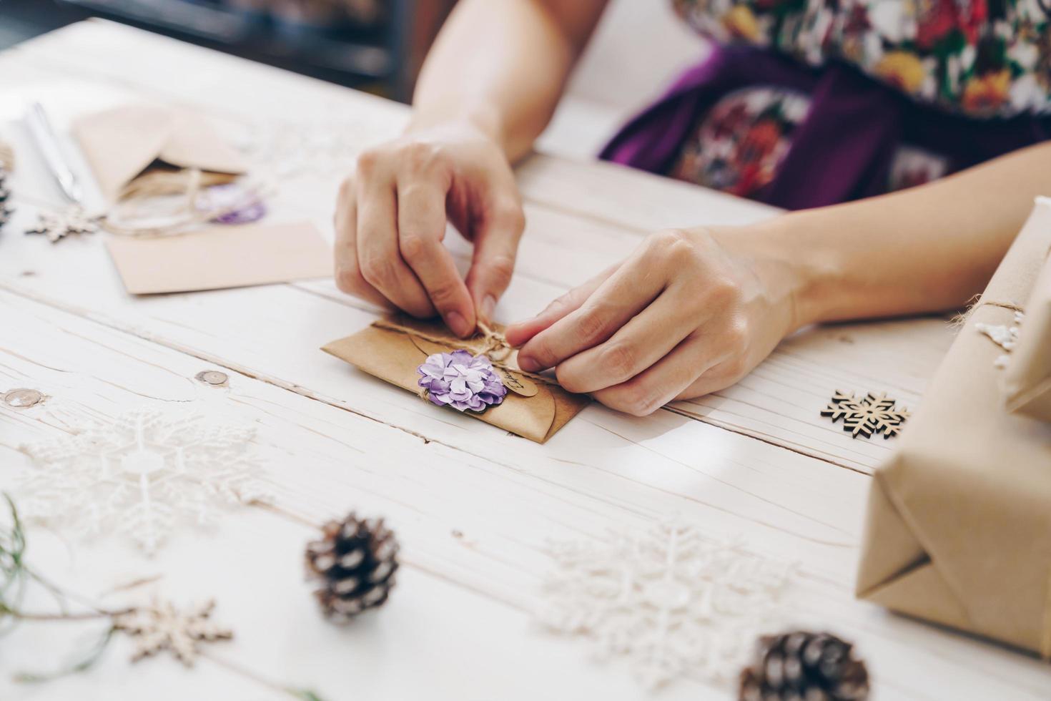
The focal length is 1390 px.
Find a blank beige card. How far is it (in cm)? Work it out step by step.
Location: (221, 257)
Edges: (116, 266), (331, 251)
Apparent span = √((331 − 116)² + (266 − 251)²) = 216 px
True span ≈ 10.7 cm
Distance = focal length × true span / apparent span = 1390 × 10.7 / 216 = 68.9 cm
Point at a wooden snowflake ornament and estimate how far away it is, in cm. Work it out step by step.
Location: (170, 629)
Edges: (114, 626), (232, 633)
Apparent span = √((232 − 114)² + (633 − 626)²) = 118 px
True span ≈ 4.2 cm
Distance = focal length × true span / apparent span = 1390 × 4.2 / 118 = 49.5 cm
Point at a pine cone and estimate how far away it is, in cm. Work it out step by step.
Location: (352, 566)
Edges: (334, 620), (368, 519)
Apparent span = √((368 − 334)² + (620 − 519)²) = 107 px
True span ≈ 3.7 cm
Distance = focal length × true span / apparent span = 1390 × 3.7 / 107 = 48.1 cm
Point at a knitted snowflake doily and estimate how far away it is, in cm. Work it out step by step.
Location: (141, 475)
Edges: (17, 490), (257, 465)
Apparent span = √((257 − 17)² + (490 − 465)²) = 241 px
True span ≈ 9.5 cm
Distance = focal length × true span / apparent span = 1390 × 9.5 / 241 = 54.8 cm
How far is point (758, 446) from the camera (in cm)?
59.5
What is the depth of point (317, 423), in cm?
58.1
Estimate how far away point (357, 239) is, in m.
0.654
